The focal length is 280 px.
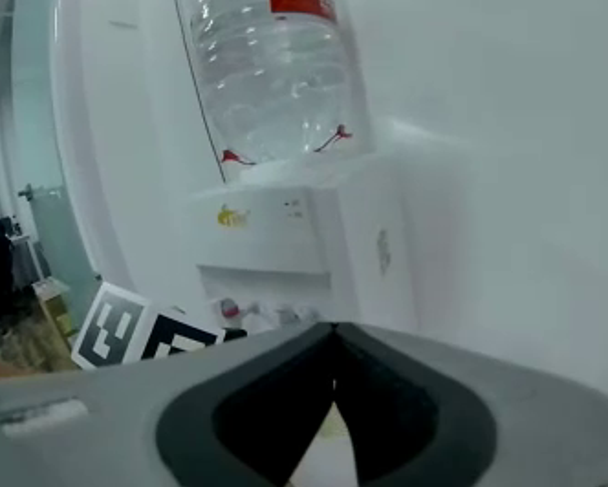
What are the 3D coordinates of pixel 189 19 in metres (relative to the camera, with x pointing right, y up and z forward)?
(-0.202, 0.356, 0.350)

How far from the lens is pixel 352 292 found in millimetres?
316

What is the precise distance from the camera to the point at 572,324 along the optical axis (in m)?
0.437

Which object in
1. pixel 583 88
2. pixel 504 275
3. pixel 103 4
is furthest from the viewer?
pixel 103 4

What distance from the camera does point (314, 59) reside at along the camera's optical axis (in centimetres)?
32.7

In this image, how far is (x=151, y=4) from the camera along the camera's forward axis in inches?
25.81

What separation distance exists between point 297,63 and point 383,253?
301mm

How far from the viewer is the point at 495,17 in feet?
1.010

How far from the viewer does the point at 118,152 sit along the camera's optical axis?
75.8cm

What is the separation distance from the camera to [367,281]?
34.1 centimetres

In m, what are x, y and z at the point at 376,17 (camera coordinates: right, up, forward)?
(0.133, 0.430, 0.406)

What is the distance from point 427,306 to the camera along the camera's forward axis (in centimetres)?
59.5

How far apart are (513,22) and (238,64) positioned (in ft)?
1.549

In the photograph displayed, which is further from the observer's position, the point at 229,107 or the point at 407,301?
the point at 407,301

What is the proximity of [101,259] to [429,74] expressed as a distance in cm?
97.7

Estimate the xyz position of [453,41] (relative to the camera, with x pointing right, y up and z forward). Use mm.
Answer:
(264, 352, 363)

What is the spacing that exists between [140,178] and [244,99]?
654 millimetres

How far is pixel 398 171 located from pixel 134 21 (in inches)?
39.97

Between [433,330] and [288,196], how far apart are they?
1.679ft

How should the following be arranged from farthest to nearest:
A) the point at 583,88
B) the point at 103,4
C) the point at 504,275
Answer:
the point at 103,4 → the point at 504,275 → the point at 583,88

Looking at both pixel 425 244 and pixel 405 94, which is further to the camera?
pixel 425 244

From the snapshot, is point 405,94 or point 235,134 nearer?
point 235,134

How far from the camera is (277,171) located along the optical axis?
399 millimetres
